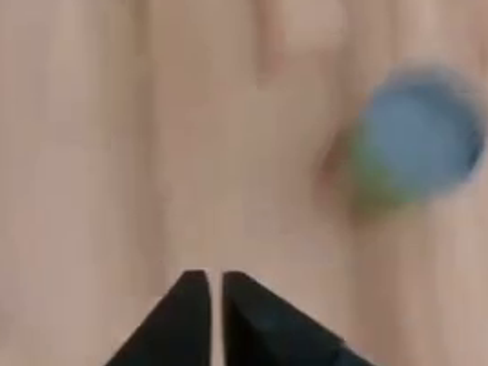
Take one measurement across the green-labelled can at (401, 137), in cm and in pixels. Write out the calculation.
Physical size ≈ 7.0 cm
Opposite edges: (351, 150), (485, 117)
Apparent size = √((485 − 351)² + (150 − 117)²) = 138 px
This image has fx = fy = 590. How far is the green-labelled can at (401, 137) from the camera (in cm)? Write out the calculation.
Distance from the camera = focal length × physical size ÷ apparent size = 590 × 7.0 ÷ 138 = 29.9 cm
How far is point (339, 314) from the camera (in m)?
0.355
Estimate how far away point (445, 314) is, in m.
0.360
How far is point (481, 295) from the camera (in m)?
0.365
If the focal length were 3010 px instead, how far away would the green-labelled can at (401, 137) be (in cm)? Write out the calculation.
Distance from the camera = focal length × physical size ÷ apparent size = 3010 × 7.0 ÷ 138 = 152.7 cm
